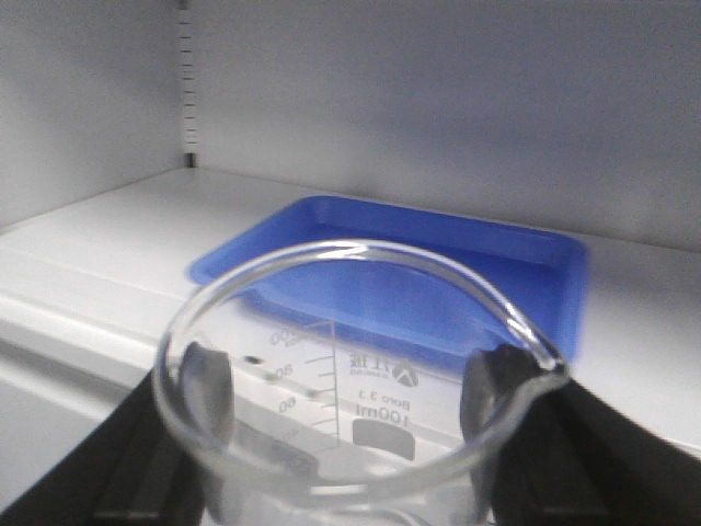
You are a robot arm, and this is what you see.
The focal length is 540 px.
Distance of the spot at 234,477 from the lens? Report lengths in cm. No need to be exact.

8 centimetres.

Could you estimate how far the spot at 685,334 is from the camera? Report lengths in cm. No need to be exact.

44 centimetres.

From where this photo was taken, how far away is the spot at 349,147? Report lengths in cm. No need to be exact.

77 centimetres.

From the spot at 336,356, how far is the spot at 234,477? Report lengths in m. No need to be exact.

0.06 metres.

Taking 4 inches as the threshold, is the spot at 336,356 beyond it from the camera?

Yes.

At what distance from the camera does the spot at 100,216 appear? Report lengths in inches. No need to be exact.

27 inches.

